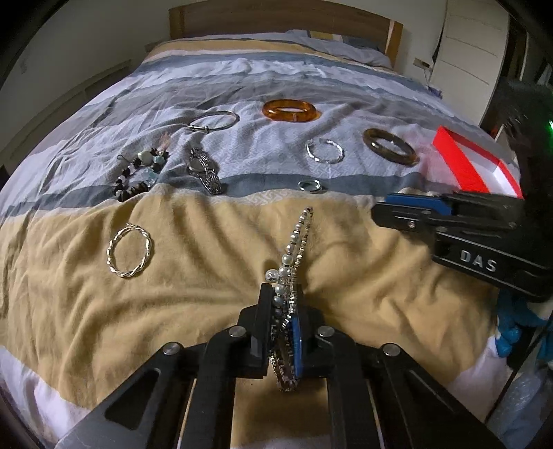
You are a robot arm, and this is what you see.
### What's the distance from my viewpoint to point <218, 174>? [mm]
The camera is separated from point <218, 174> by 178 millimeters.

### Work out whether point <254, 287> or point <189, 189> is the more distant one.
Of point <254, 287> and point <189, 189>, the one with the larger depth is point <189, 189>.

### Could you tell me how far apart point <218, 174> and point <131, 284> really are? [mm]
Measured point to point, point <218, 174> and point <131, 284> are 117 millimeters apart.

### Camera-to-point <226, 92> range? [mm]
The scene depth at point <226, 92> is 314 millimeters.

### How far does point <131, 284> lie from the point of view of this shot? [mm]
Measured from the camera, point <131, 284> is 110 millimeters away.

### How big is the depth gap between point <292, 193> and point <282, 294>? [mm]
The additional distance from the camera to point <292, 193>, beyond point <282, 294>, is 60 millimeters.

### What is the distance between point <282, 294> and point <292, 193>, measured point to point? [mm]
distance from point <282, 294> to point <292, 193> is roughly 86 millimeters

